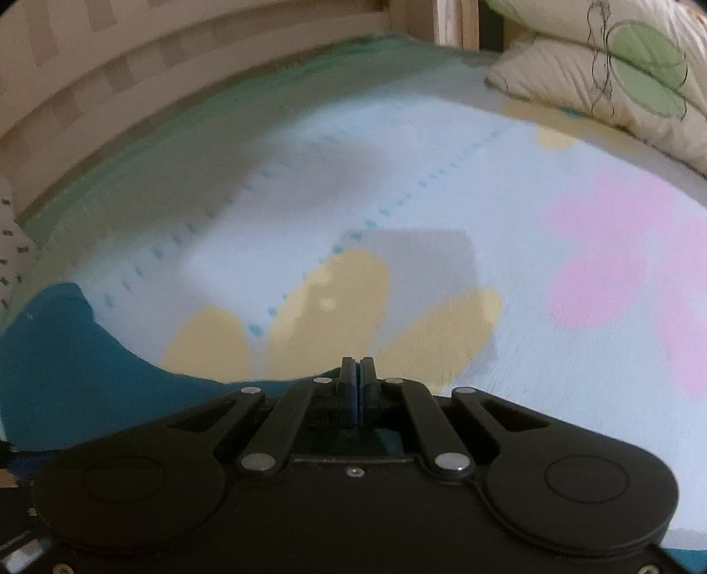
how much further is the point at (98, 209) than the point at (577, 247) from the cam ~16cm
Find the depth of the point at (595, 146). ~32cm
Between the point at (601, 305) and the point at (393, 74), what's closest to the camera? The point at (601, 305)
